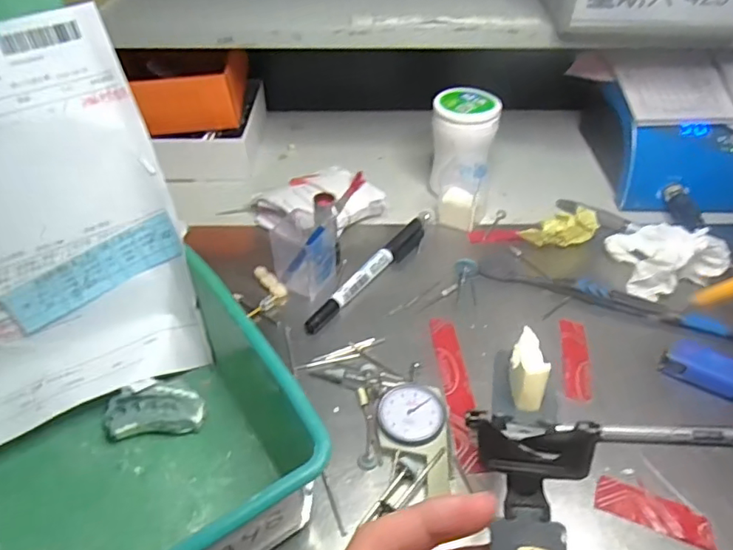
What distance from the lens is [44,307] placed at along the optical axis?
0.30 metres

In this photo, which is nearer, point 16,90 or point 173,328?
point 16,90

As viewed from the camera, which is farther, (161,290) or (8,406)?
(161,290)

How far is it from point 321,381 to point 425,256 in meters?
0.14

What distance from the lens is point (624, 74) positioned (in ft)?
1.57

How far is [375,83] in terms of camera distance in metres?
0.63

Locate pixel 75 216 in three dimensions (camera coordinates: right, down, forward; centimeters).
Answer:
(-16.0, -3.2, 30.4)

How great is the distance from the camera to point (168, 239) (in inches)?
12.86

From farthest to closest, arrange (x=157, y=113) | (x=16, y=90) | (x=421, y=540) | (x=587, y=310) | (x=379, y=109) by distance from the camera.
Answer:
(x=379, y=109), (x=157, y=113), (x=587, y=310), (x=16, y=90), (x=421, y=540)

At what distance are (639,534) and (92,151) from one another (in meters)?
0.34

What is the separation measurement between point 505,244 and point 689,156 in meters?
0.18

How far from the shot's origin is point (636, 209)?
0.47 m

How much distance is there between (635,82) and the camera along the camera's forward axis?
0.47 metres

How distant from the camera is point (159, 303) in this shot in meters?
0.34

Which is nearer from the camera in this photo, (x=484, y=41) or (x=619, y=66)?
(x=484, y=41)

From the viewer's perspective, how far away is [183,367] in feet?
1.07

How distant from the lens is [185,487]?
0.28 metres

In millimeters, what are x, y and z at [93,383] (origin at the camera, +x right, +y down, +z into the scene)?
(-152, 60, 307)

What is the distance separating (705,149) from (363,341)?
338 mm

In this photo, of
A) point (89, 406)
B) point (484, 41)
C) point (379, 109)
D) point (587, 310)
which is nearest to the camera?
point (89, 406)

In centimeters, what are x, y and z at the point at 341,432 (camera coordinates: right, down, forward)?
(-1.4, 8.9, 31.1)

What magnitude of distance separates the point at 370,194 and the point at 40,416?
0.944ft

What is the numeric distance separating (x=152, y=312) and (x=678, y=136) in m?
0.43
